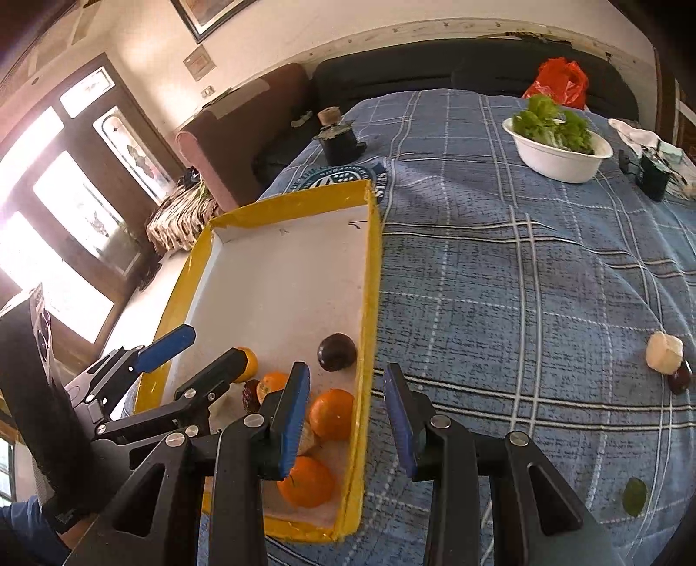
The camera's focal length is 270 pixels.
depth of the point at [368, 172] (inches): 13.4
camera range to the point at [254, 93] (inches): 42.1
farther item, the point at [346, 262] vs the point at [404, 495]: point at [346, 262]
